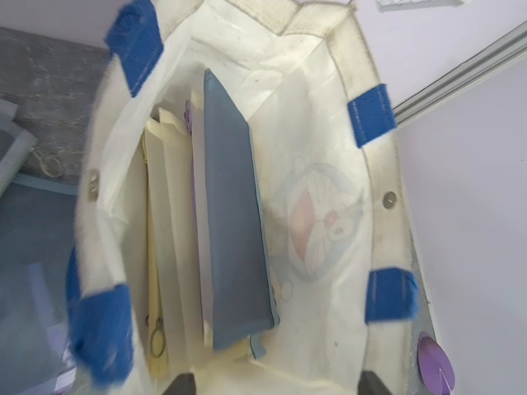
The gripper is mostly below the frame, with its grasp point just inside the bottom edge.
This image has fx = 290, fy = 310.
The left-right offset of the bag at x=285, y=54 with respect to the end effector is 1.3 centimeters right.
The forward distance from the fingertips along the approach axis to the bag at x=285, y=54 is 22.7 centimeters.
